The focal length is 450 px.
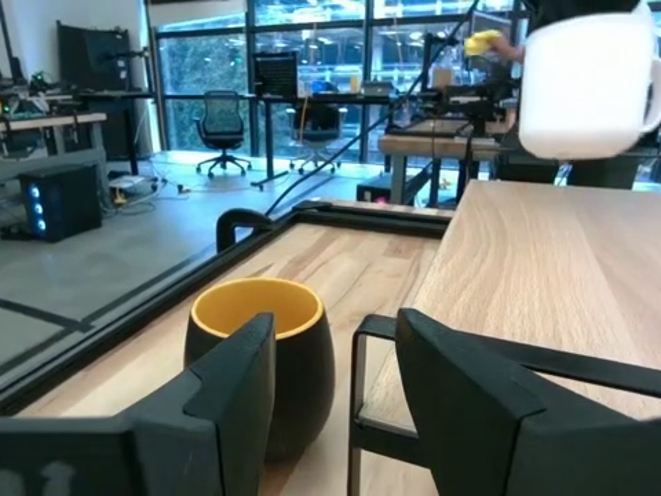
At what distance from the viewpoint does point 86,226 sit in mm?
3347

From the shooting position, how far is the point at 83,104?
3.481 metres

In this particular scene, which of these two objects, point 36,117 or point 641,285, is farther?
point 36,117

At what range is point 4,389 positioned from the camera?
34.5cm

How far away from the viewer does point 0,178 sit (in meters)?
2.910

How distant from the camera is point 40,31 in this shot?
4373mm

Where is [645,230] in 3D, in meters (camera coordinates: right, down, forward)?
(0.231, -0.013, 0.347)

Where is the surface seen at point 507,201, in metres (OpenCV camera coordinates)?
(0.157, -0.041, 0.414)

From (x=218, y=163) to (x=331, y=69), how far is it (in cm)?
171.4

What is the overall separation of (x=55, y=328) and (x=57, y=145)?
195.6 cm

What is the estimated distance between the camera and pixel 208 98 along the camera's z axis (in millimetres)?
4969

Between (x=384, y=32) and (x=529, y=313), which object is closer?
(x=529, y=313)

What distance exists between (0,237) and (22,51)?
7.413ft

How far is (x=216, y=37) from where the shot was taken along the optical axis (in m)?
5.096

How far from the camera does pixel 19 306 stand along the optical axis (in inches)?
88.75

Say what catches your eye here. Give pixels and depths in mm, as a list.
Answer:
- white mug (584, 79): 339 mm

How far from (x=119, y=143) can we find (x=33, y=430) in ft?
17.584

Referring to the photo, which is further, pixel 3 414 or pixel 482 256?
pixel 3 414
